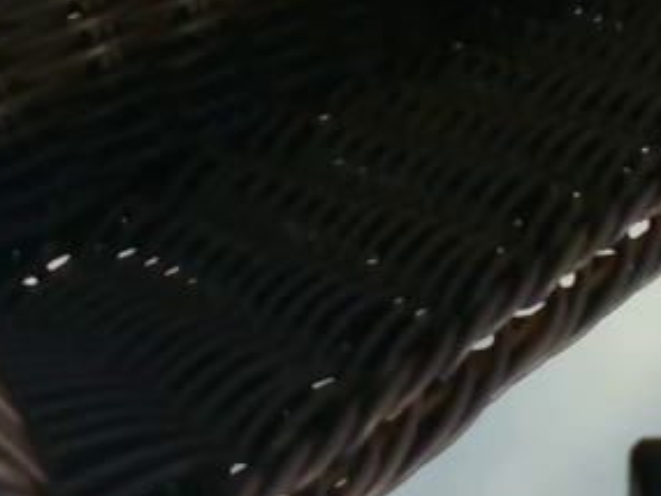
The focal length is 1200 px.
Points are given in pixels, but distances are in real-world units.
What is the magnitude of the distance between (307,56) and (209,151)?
28mm

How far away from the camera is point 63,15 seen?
0.19 metres

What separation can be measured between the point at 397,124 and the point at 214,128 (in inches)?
1.33

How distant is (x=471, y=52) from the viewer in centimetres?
21.6

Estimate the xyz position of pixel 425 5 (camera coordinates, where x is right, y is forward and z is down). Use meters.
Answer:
(0.019, 0.232, -0.048)

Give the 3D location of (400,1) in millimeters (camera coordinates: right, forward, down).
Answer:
(14, 232, -49)

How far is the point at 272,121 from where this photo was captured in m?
0.21

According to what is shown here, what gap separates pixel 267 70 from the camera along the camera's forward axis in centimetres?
21.8

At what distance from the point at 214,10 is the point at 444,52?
4.3cm

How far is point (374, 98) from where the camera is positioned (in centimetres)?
21.0

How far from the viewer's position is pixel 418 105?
0.20 meters

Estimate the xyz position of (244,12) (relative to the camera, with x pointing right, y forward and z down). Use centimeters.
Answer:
(-1.5, 21.3, -4.2)

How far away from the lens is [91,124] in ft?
0.66

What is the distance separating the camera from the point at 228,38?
213 mm

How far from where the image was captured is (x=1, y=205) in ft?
0.64
